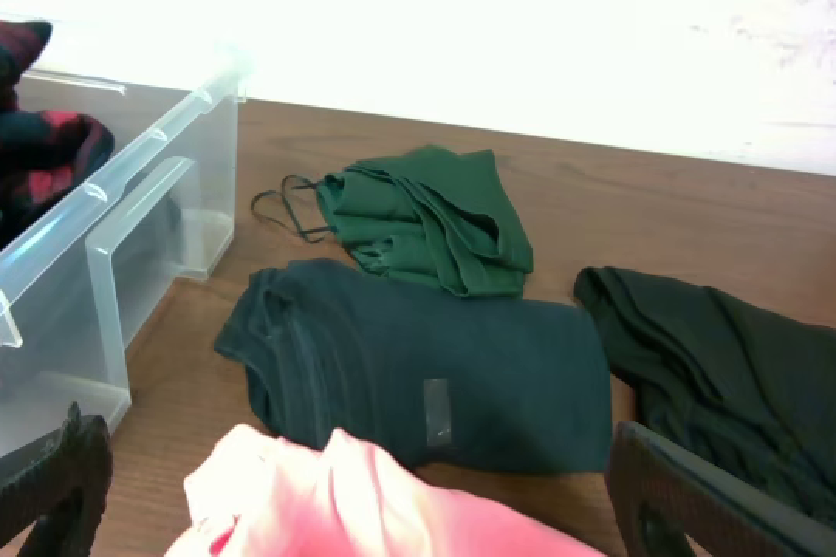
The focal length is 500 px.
**Question:** Does the end effector have to travel left to line up with the dark cloth seen at 457,379? (Y/N)
**Answer:** N

**Question:** Along the gripper's forward direction, how far do the fingertips have left to the dark cloth seen at 457,379, in mm?
**Answer:** Roughly 143 mm

**Question:** Looking at the image, does the pink garment seen at 285,500 sit to the right of the end effector? (Y/N)
**Answer:** N

**Question:** In the left-right direction, how far is the green garment seen at 418,214 from the fingers, in mm?
**Answer:** Right 40 mm

